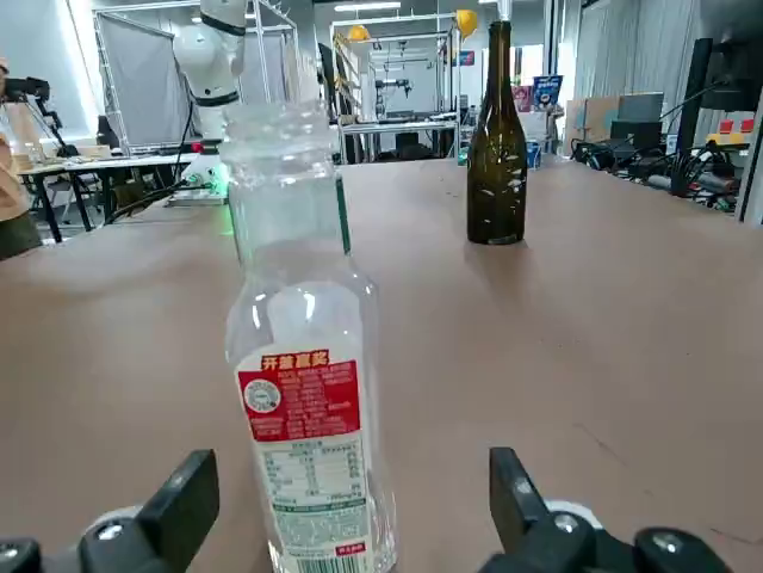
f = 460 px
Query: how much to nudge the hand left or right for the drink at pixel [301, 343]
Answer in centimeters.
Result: left 1.9 cm
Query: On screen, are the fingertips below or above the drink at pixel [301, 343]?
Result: below
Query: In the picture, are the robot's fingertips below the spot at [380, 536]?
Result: no
